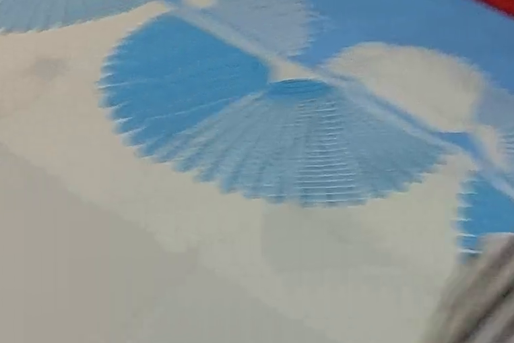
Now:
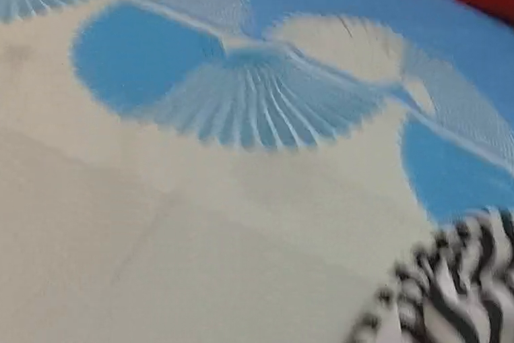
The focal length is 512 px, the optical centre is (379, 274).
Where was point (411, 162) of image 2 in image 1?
[469, 227]
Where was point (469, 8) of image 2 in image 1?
out of view
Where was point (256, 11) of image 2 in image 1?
[319, 34]
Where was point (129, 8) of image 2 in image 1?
[179, 23]
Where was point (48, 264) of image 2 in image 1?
[38, 321]
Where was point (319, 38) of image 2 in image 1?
[386, 69]
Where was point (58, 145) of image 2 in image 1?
[70, 181]
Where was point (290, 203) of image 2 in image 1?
[317, 272]
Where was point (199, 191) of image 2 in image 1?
[215, 250]
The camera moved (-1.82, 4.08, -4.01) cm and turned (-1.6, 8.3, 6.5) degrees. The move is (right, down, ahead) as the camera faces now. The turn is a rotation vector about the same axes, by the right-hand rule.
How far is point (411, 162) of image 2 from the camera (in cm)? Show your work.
Match in image 1: (469, 227)
Lens distortion: small
Without the rotation = (469, 227) rotated by (1.6, -8.3, -6.5) degrees = (388, 208)
Shift in y = 208 - 162 = 46 px
Pixels from centre = 208 - 274 = -66 px
Depth = (focal length * move down - pixels from centre * move ahead) / shift = (512 * 4.08 - (-66) * (-4.01)) / 46 = (2088.96 - 264.66) / 46 = 1824.3 / 46 = 39.7 cm
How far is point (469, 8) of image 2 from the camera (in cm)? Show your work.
Match in image 1: out of view, so can't triangulate
Estimated depth: about 72.0 cm
